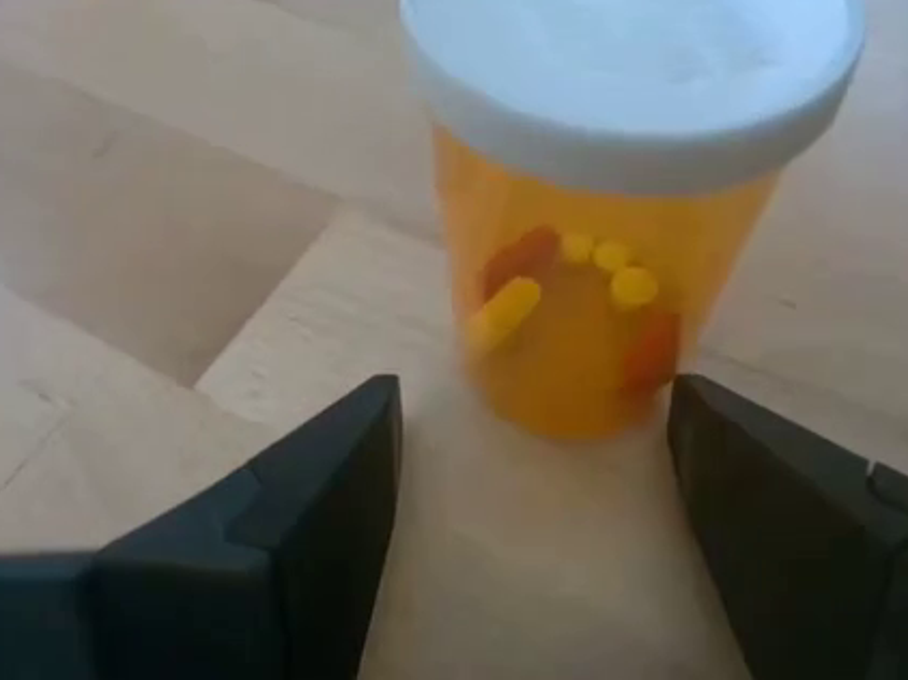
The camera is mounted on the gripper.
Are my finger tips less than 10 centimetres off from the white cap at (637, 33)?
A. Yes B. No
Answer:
A.
